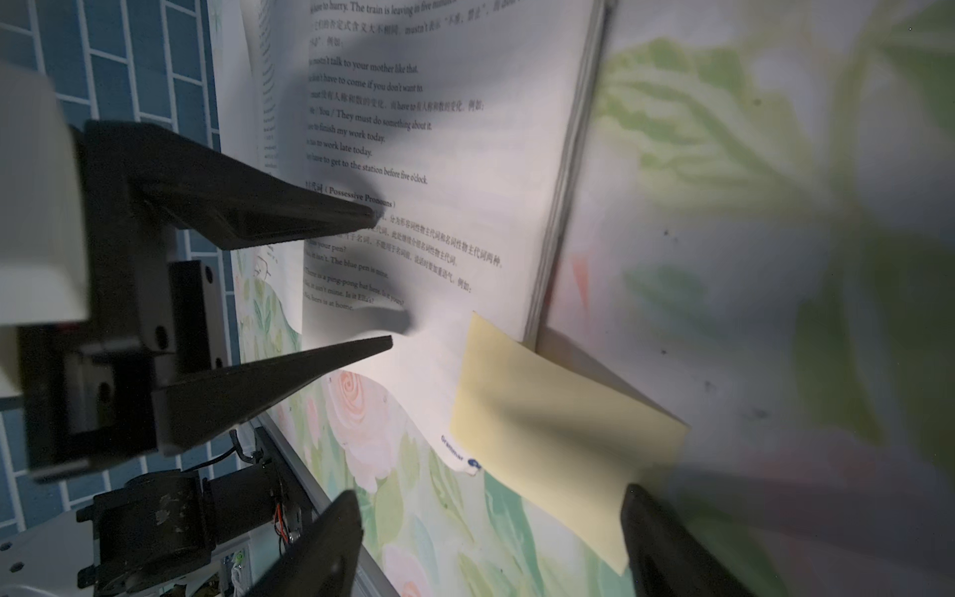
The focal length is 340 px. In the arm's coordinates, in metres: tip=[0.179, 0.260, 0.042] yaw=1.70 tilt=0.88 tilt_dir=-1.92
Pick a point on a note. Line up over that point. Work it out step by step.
Note: at (567, 420)
Where the gripper would land: (549, 458)
Error right in the picture ≈ 0.007 m
Error up in the picture ≈ 0.015 m
Picture right, in the arm's axes = (cos(yaw), sin(yaw)) = (cos(1.70), sin(1.70)) = (-0.129, 0.992)
Picture up, in the arm's axes = (-sin(yaw), cos(yaw)) = (-0.992, -0.129)
Move = error right · picture right + error up · picture up = 0.007 · (-0.129, 0.992) + 0.015 · (-0.992, -0.129) = (-0.016, 0.005) m
Target = tip + move = (0.179, 0.260) + (-0.016, 0.005) = (0.163, 0.265) m
Length of the move = √((-0.016)² + 0.005²) = 0.017 m
Lined up already (within 0.02 m)? 0.017 < 0.02, so yes
